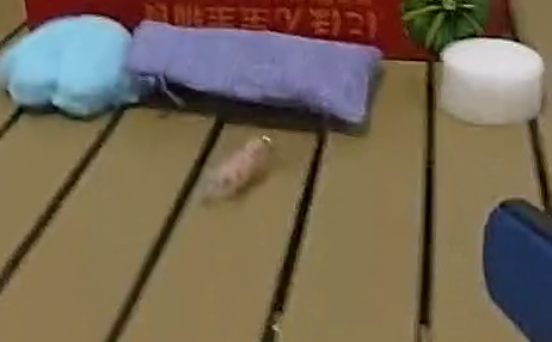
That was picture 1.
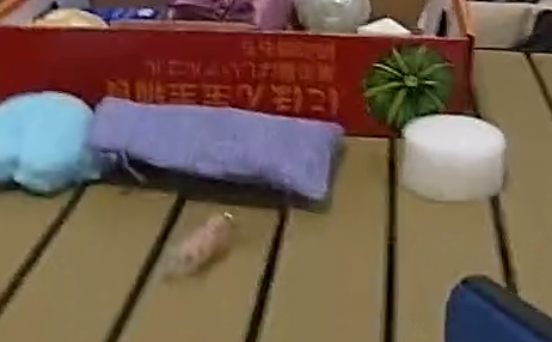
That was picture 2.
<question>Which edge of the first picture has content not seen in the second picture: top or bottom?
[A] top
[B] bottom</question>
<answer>B</answer>
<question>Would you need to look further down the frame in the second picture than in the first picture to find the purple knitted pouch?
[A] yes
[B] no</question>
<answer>A</answer>
